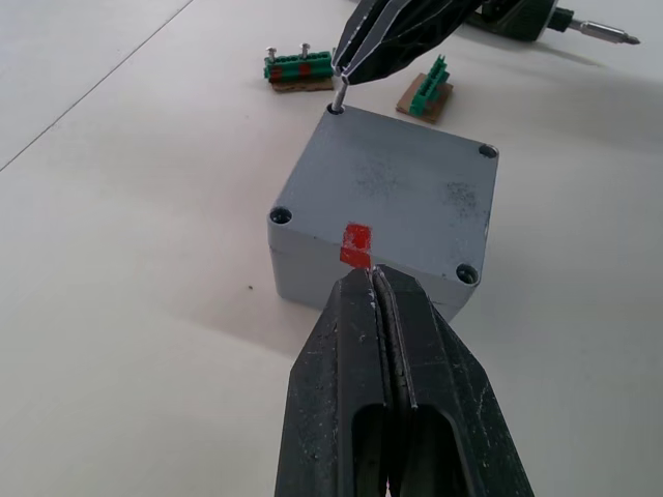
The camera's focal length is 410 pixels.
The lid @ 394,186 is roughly 7.3 centimetres across.
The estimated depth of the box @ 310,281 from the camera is 16.1 centimetres.
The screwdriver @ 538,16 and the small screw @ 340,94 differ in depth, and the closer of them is the small screw.
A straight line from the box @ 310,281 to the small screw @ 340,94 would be 7.7 centimetres long.
